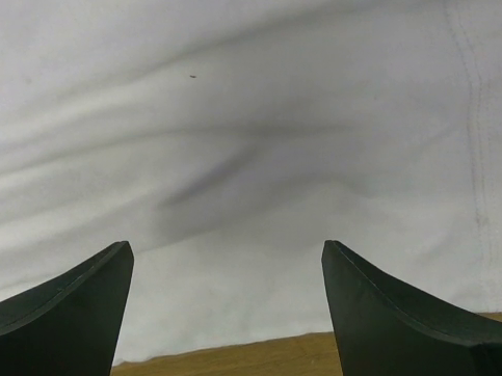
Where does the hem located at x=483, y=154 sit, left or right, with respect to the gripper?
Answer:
right
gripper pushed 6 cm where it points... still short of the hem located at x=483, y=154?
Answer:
no
